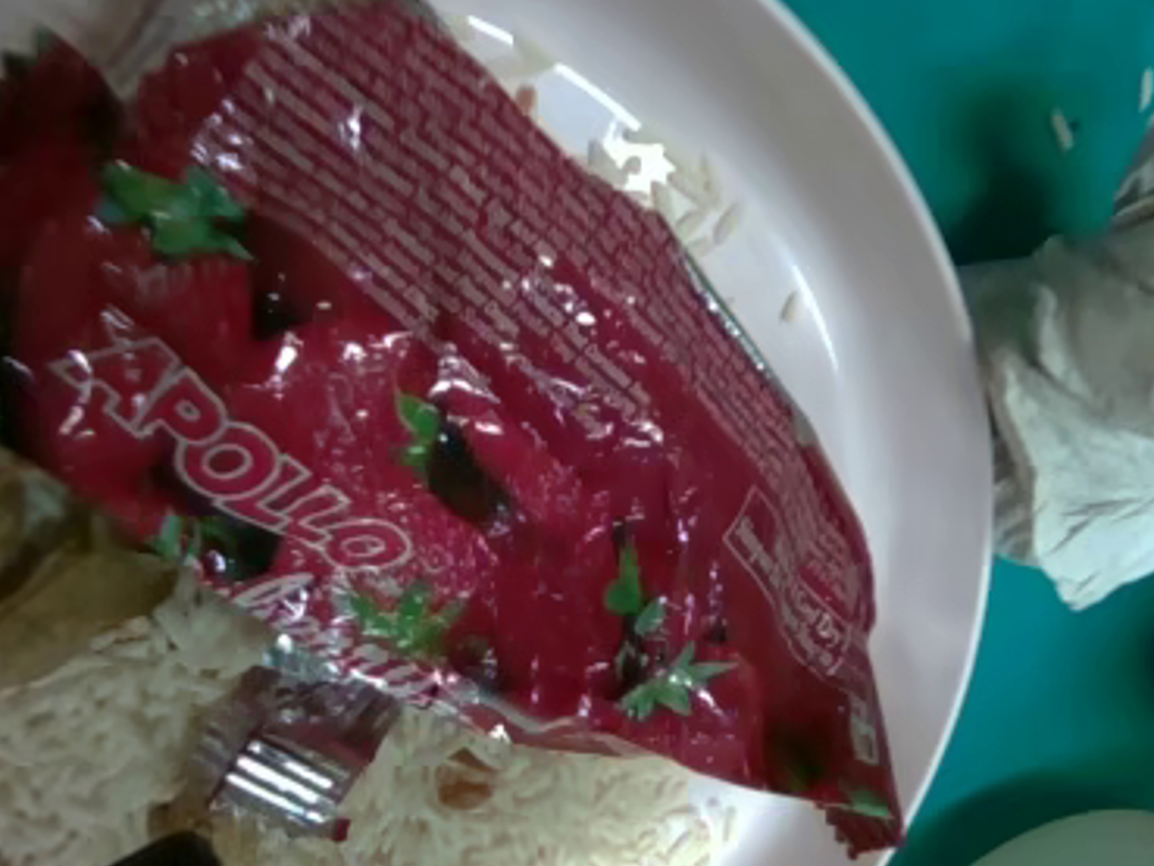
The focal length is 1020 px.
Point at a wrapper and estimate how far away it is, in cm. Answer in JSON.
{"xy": [261, 279], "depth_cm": 8.8}
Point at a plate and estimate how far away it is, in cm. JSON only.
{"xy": [692, 64], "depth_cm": 12.2}
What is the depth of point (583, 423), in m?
0.098
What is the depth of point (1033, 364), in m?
0.129
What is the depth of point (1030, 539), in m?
0.144
